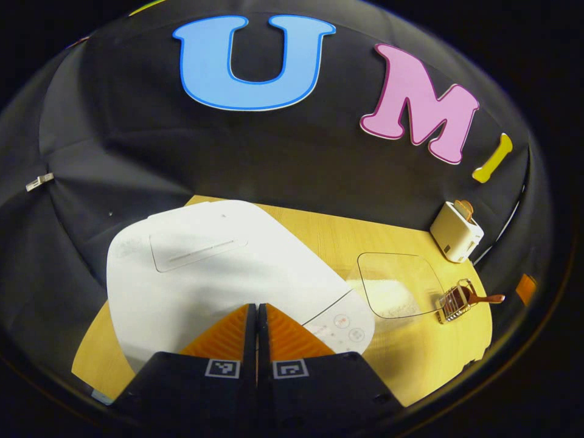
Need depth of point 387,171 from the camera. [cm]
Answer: 48.5
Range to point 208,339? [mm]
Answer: 83
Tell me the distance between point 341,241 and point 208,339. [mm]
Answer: 530
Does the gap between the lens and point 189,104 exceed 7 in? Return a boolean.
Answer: true
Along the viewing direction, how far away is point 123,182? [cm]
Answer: 44.8
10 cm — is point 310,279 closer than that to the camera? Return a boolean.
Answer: false
